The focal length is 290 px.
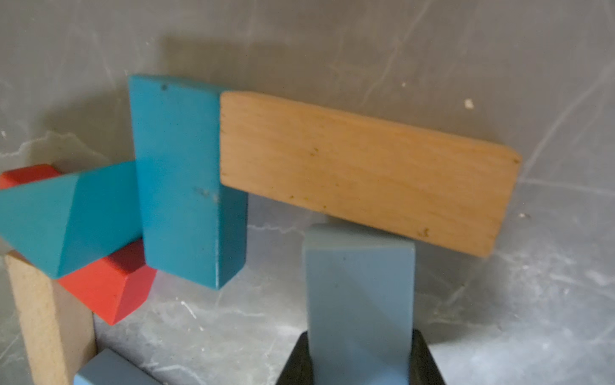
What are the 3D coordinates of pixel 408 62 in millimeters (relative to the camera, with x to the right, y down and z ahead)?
(27, -32, 71)

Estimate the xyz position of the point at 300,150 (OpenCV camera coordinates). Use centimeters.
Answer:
(-0.1, -1.0, 7.5)

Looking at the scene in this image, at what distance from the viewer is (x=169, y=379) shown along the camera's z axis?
153 millimetres

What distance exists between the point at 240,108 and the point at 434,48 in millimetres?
52

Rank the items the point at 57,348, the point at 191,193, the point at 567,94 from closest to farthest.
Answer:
the point at 567,94, the point at 191,193, the point at 57,348

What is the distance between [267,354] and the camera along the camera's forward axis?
12.3 cm

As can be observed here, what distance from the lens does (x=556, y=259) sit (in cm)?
7.1

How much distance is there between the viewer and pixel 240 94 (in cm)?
7.8

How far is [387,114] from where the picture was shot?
3.04 inches

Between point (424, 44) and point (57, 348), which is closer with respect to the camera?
point (424, 44)

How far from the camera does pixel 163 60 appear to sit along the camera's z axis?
99 mm

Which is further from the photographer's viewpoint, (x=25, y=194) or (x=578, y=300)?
(x=25, y=194)

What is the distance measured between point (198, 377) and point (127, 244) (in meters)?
0.071

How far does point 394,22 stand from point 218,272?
0.087m

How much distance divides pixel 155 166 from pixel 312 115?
0.175ft

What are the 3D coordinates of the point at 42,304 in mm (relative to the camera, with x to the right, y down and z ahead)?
(-112, 44, 143)

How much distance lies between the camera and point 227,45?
0.292ft

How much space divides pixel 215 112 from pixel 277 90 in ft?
0.062

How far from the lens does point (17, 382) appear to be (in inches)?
8.18

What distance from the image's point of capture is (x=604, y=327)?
0.071m

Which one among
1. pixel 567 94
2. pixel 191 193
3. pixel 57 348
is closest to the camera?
pixel 567 94

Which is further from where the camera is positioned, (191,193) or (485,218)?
(191,193)
